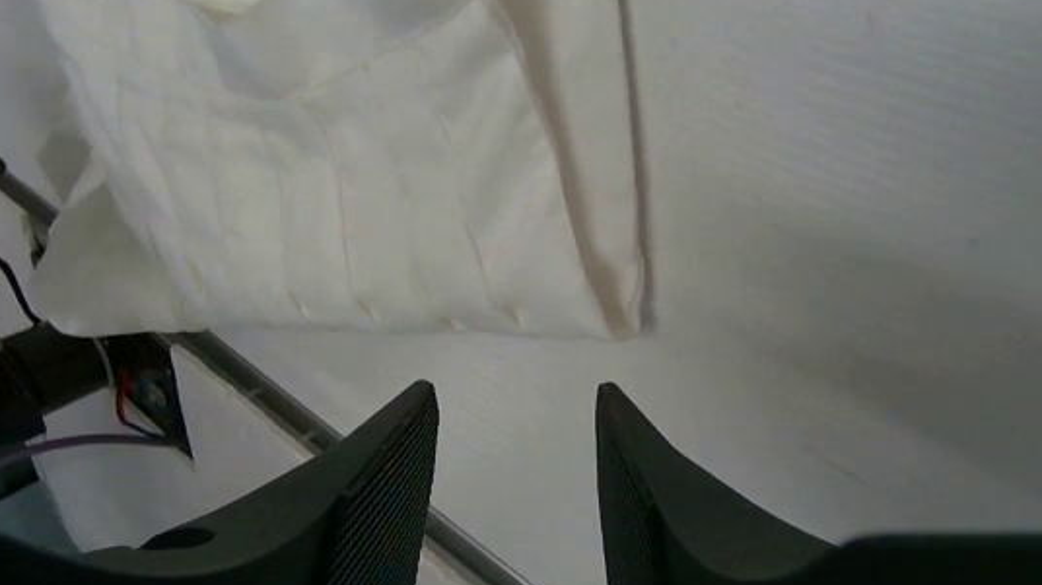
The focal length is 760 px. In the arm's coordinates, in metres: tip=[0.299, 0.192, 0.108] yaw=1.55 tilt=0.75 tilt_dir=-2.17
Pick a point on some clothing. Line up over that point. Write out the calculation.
Clothing: pixel (312, 166)
Going straight down, the gripper lands at: (730, 244)
Gap right in the picture ≈ -0.159 m
Gap up in the picture ≈ -0.003 m
Picture right, in the arm's axes = (cos(yaw), sin(yaw)) = (cos(1.55), sin(1.55)) = (0.021, 1.000)
Picture up, in the arm's axes = (-sin(yaw), cos(yaw)) = (-1.000, 0.021)
Move = gap right × picture right + gap up × picture up = -0.159 × (0.021, 1.000) + (-0.003) × (-1.000, 0.021) = (0.000, -0.159) m
Target = tip + move = (0.299, 0.192) + (0.000, -0.159) = (0.299, 0.033) m
Length of the move = √(0.000² + (-0.159)²) = 0.159 m
Lined up before moving (within 0.02 m)? 0.159 ≥ 0.02, so no
